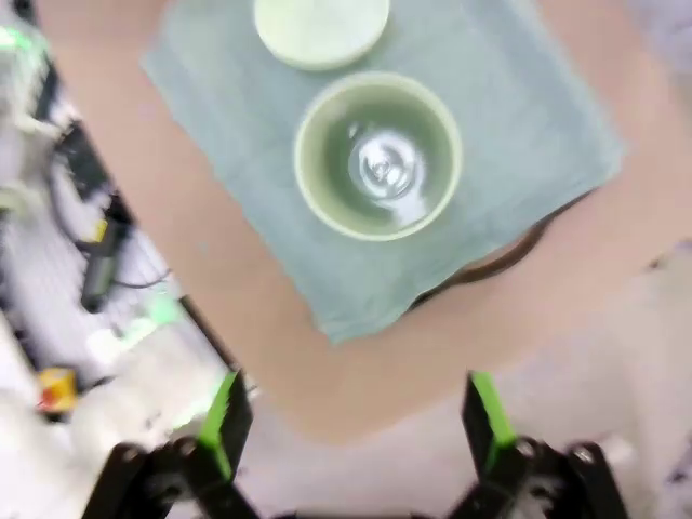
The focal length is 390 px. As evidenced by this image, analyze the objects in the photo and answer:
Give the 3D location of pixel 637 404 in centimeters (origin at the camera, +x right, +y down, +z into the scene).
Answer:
(125.3, 59.8, 132.0)

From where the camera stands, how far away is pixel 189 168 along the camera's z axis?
0.377 metres

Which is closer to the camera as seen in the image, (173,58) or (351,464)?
(173,58)

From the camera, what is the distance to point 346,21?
284 millimetres

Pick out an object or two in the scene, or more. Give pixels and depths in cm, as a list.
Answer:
- green cup [377, 156]: 35.0 cm

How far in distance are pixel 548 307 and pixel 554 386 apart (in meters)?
1.194

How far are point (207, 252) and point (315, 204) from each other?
231 millimetres

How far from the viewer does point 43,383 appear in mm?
586

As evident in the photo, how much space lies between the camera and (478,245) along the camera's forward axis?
356mm

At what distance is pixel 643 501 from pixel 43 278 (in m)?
2.746

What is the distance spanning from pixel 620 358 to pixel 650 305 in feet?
0.798

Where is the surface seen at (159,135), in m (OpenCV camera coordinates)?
(-0.206, -0.142, 0.371)

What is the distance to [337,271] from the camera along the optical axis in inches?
14.73

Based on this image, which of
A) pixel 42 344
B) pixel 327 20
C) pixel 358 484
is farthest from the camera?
pixel 358 484

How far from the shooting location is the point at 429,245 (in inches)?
14.33

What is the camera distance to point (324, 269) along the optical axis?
0.381m

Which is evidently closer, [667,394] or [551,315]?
[551,315]

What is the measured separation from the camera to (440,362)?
40.5 centimetres
